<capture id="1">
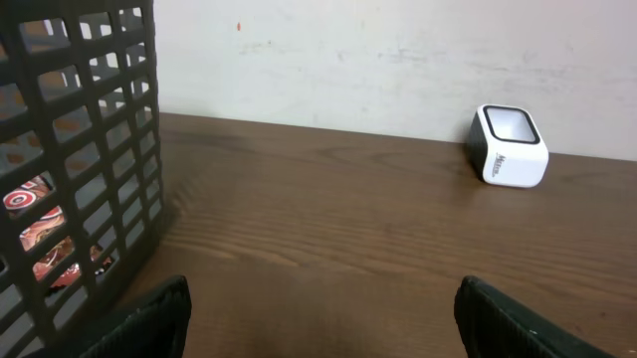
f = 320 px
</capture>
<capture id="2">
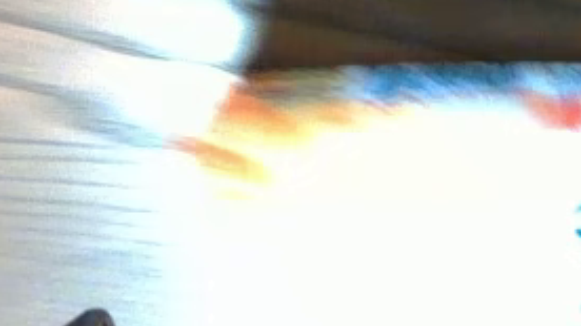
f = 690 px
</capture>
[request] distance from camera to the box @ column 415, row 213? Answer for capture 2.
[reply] 0.102 meters.
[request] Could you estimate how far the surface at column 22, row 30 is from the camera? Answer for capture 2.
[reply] 0.139 meters.
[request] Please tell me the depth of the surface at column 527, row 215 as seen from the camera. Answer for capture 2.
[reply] 0.101 meters.
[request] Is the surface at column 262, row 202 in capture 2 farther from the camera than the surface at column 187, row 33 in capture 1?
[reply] Nope.
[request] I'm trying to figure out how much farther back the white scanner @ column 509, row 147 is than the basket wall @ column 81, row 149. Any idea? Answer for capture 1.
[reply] 0.267 meters.
